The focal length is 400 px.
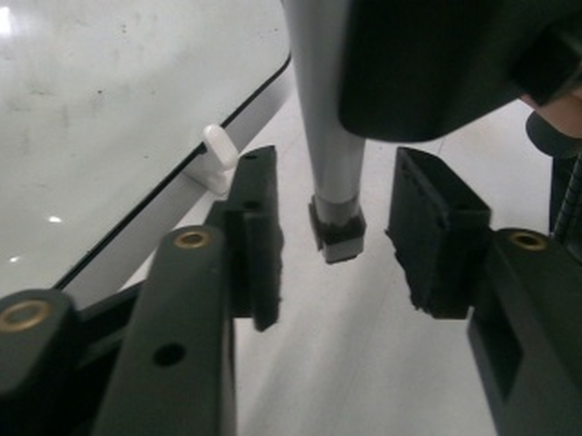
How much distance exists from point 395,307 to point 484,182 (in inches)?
6.18

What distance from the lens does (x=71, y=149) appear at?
0.465ft

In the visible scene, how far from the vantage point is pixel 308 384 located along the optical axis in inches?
6.90

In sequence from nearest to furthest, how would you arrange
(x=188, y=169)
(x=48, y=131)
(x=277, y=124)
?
1. (x=48, y=131)
2. (x=188, y=169)
3. (x=277, y=124)

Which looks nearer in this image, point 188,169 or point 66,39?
point 66,39

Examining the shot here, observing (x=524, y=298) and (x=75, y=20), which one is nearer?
(x=524, y=298)

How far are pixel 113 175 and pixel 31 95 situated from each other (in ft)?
0.118

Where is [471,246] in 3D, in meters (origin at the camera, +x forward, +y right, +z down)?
(0.079, 0.037, 0.006)

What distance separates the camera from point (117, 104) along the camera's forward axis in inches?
6.17

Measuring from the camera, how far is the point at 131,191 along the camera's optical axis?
0.521ft

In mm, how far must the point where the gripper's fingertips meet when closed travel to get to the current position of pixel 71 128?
98

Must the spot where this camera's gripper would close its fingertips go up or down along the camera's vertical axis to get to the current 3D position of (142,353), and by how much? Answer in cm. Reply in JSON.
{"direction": "down", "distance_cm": 2.3}

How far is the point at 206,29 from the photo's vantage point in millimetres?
196

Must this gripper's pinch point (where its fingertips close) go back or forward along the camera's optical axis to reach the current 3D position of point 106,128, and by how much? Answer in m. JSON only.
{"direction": "forward", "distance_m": 0.045}

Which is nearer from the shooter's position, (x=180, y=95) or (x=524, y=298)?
(x=524, y=298)

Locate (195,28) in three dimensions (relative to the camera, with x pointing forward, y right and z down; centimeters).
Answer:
(19.0, -4.5, -9.1)

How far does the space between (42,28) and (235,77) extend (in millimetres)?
93

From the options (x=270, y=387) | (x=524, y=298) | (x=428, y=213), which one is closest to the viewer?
(x=524, y=298)

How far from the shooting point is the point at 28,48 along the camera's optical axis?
0.436 ft

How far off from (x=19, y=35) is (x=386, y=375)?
0.656ft

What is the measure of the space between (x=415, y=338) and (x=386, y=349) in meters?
0.020

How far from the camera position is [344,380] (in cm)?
18.2

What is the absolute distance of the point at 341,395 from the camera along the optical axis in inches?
6.99

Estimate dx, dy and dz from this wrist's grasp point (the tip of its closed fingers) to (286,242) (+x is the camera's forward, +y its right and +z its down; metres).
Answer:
(0.105, -0.012, 0.018)

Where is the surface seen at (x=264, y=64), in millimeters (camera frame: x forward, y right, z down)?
(231, -15, -90)

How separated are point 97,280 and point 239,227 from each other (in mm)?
117

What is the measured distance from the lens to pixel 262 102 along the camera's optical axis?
0.266 meters
